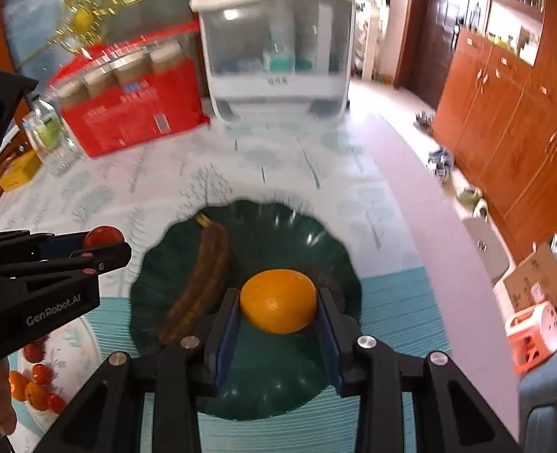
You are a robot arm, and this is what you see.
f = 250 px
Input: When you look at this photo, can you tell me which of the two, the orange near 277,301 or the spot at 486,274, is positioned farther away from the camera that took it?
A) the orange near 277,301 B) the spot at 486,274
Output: B
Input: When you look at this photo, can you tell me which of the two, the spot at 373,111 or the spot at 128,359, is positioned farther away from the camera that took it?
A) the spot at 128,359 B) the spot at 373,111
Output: B
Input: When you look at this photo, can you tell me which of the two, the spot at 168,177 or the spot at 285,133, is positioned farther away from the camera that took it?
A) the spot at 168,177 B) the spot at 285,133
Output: B
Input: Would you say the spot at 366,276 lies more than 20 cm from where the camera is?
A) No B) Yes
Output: B
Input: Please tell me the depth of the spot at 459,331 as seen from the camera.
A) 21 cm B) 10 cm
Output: A
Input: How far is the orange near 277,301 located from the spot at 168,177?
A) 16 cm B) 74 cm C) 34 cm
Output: C
